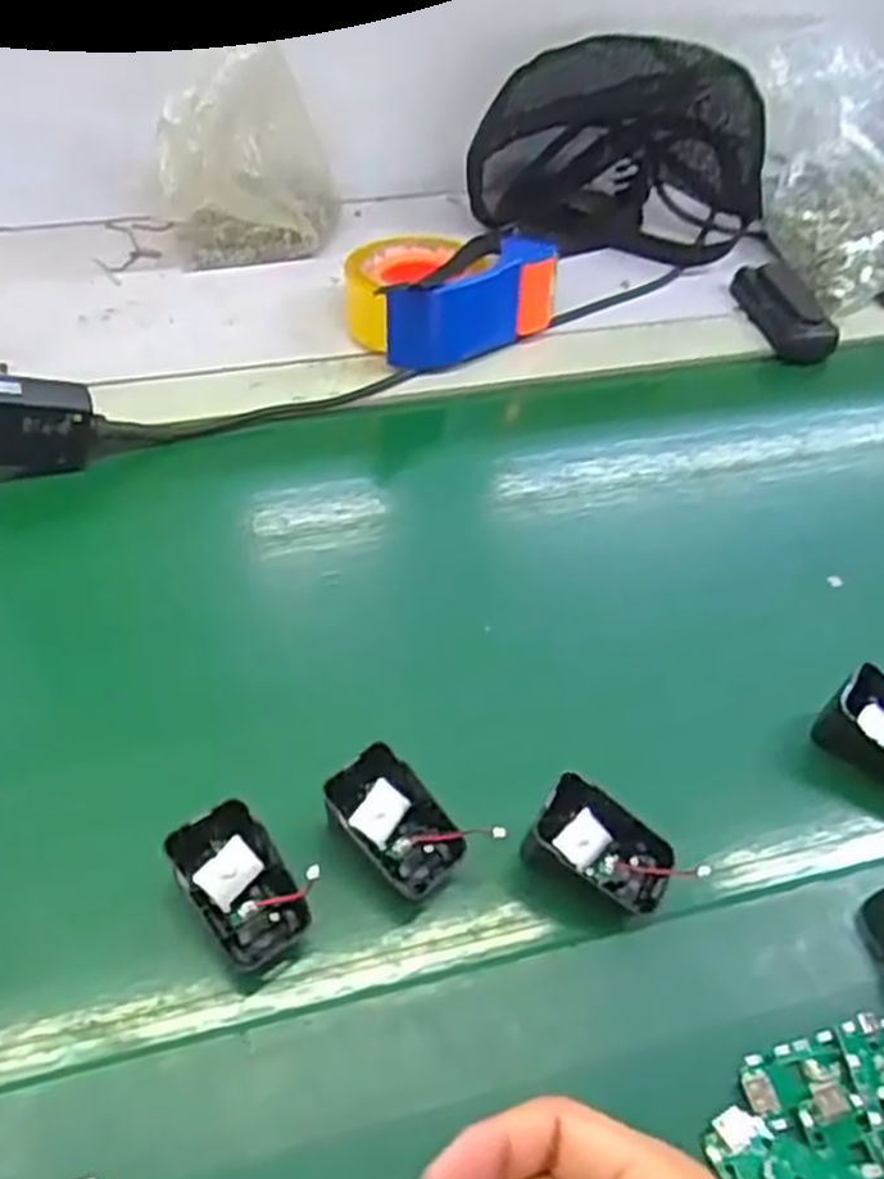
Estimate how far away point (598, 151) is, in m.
0.739
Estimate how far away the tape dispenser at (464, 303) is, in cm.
72.4
